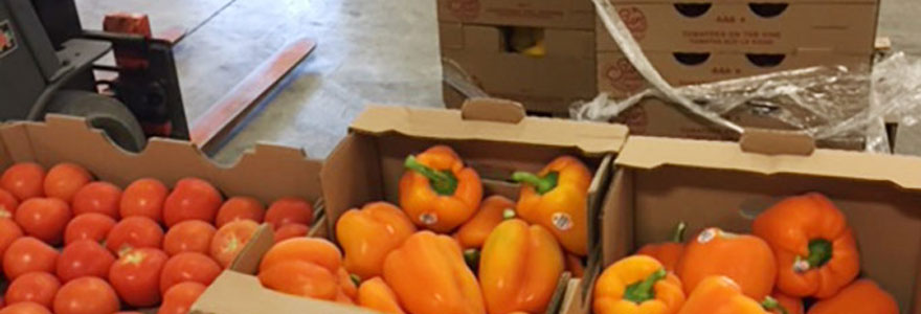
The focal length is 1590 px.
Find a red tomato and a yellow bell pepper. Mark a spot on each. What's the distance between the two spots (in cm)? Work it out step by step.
Red tomato: pixel (188, 270), depth ≈ 169.4 cm
Yellow bell pepper: pixel (558, 201), depth ≈ 156.5 cm
Offset in the image plane ≈ 39.4 cm
Depth offset = 169.4 - 156.5 = 12.9 cm
Total distance = √(offset in the image plane² + depth offset²) = √(39.4² + 12.9²) = 41.5 cm
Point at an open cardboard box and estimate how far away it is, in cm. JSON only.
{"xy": [522, 69], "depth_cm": 256.0}
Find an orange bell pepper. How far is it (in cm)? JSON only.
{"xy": [809, 245], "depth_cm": 151.0}
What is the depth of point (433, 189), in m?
1.62
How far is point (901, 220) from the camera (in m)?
1.51
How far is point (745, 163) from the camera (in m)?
1.51
